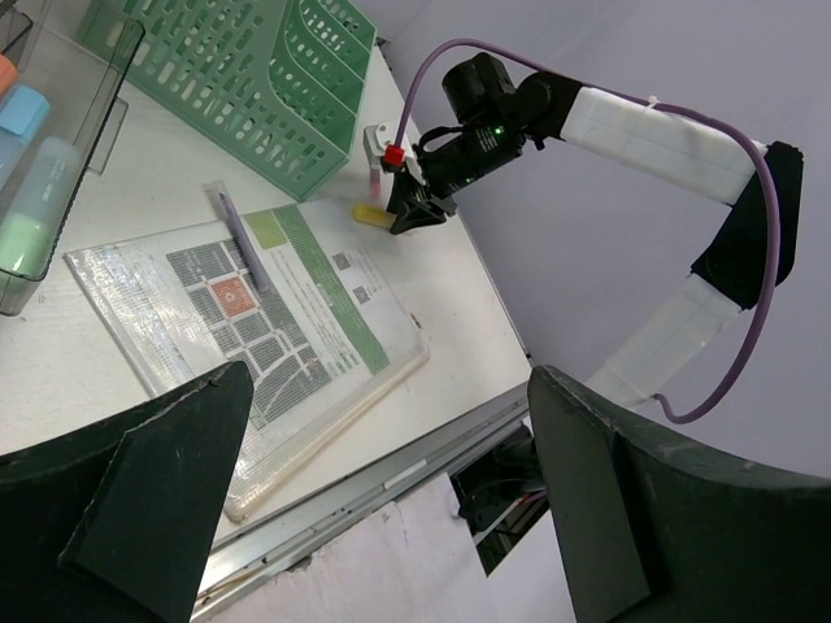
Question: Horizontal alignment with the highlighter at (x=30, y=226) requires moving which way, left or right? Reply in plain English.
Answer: The highlighter at (x=30, y=226) lies to the gripper's left.

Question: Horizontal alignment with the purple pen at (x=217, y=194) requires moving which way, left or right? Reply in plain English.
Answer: The purple pen at (x=217, y=194) lies to the gripper's left.

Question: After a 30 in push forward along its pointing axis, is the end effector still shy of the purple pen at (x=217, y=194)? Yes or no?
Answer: no

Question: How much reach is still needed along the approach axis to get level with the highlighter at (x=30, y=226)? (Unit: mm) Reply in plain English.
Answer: Ignoring sideways offset, the highlighter at (x=30, y=226) is ahead of the fingertips along the tool axis by 127 mm.

